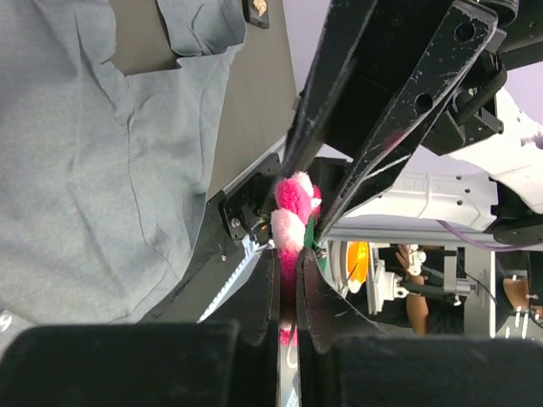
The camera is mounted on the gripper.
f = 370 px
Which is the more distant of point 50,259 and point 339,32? Point 50,259.
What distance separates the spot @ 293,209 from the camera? 13.9 cm.
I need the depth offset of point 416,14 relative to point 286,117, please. -55.2 cm.
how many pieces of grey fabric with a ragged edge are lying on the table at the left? just one
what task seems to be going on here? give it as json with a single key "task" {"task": "holding a fuzzy pink item in the gripper above a table with grey cloth on it"}
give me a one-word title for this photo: gripping
